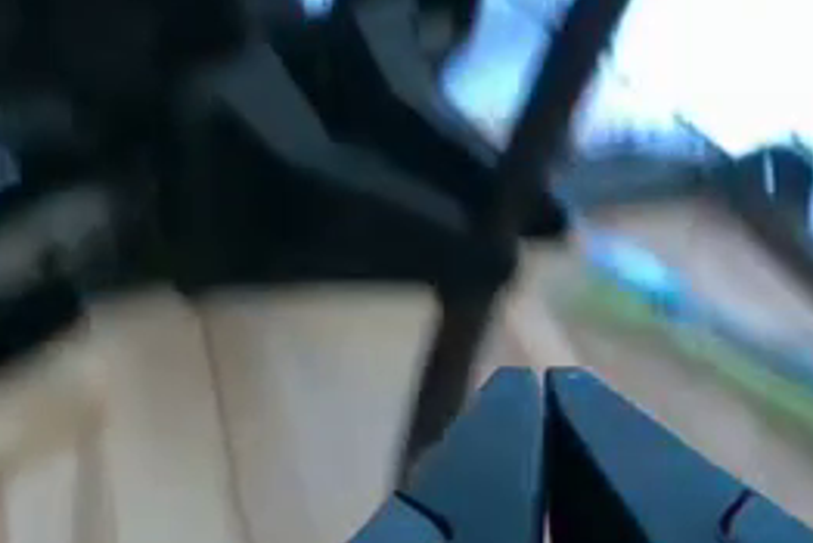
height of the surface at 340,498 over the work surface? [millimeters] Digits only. 0
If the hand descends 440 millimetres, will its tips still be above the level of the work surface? No.
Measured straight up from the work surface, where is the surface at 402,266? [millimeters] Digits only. 216
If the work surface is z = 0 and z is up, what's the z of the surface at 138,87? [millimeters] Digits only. 250
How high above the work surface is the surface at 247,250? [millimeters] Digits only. 214
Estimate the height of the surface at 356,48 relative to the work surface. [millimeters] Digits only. 247
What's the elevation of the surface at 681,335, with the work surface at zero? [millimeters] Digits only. 0
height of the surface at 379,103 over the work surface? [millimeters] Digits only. 236
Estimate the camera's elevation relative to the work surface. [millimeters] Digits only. 338
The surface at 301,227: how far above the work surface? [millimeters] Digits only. 223
